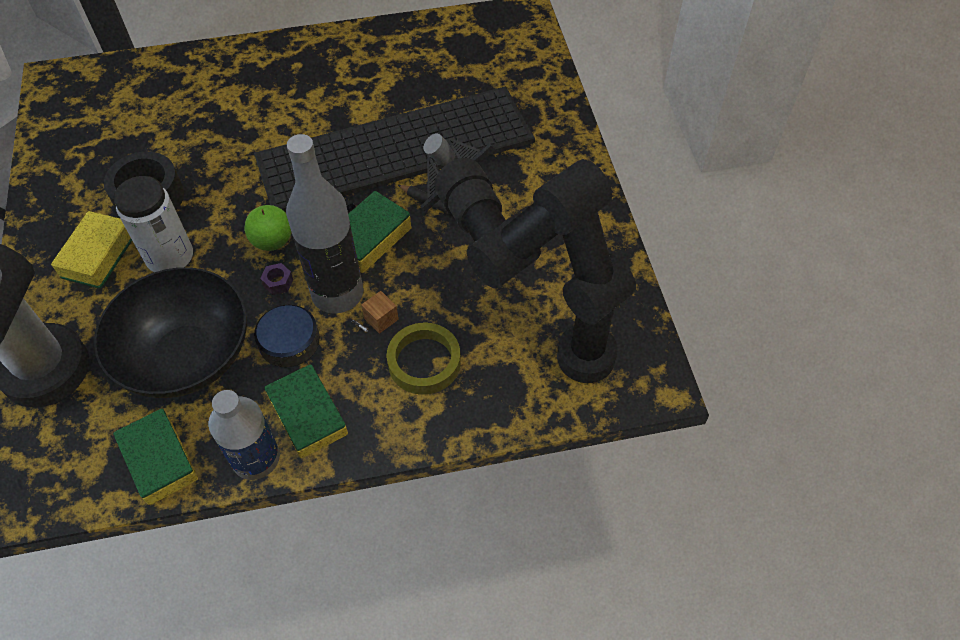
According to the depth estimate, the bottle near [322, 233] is one hundred nine centimetres from the camera.
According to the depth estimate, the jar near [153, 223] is one hundred eighteen centimetres from the camera.
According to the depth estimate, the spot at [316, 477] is one hundred ten centimetres from the camera.
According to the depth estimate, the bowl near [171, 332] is one hundred twenty-two centimetres from the camera.
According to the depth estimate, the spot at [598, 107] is two hundred thirty-eight centimetres from the camera.
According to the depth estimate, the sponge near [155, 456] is one hundred nine centimetres from the camera.
